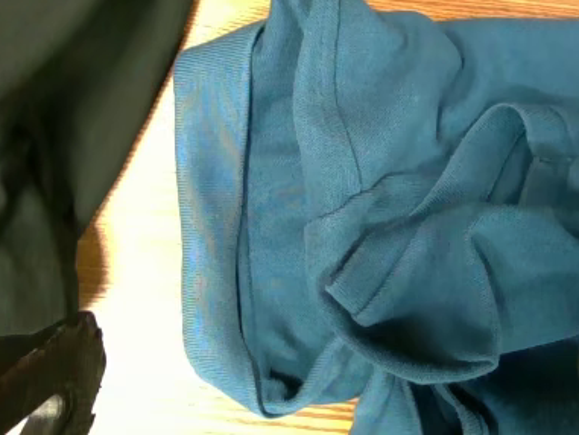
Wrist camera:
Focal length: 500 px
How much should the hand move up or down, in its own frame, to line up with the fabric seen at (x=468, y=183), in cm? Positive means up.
-4.2
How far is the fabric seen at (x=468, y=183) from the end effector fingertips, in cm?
15.7
